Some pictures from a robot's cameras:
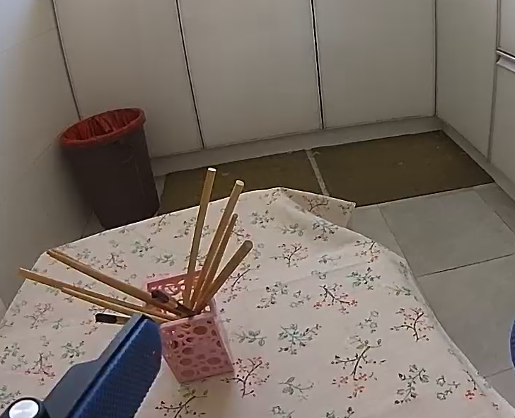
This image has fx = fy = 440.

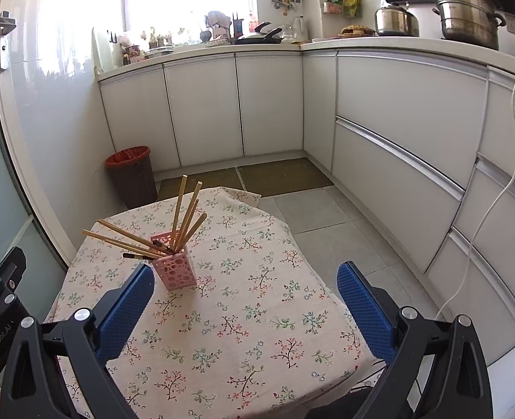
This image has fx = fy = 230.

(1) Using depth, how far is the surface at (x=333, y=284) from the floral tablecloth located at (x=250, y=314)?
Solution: ~44.1 cm
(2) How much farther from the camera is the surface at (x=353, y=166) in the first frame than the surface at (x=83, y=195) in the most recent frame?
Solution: 56.1 cm
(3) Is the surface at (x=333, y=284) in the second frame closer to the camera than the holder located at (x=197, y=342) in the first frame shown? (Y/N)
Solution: N
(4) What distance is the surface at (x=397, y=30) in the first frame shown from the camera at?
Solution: ~125.5 cm
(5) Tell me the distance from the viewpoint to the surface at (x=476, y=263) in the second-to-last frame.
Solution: ~89.9 cm
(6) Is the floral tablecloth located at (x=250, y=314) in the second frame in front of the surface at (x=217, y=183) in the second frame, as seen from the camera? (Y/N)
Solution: Y
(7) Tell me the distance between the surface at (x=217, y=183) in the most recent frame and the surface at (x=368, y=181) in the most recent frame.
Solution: ~83.4 cm
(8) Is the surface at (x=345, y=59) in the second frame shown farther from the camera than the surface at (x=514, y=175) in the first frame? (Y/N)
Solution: N
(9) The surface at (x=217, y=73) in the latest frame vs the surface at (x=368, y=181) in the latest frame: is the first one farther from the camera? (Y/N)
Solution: Y
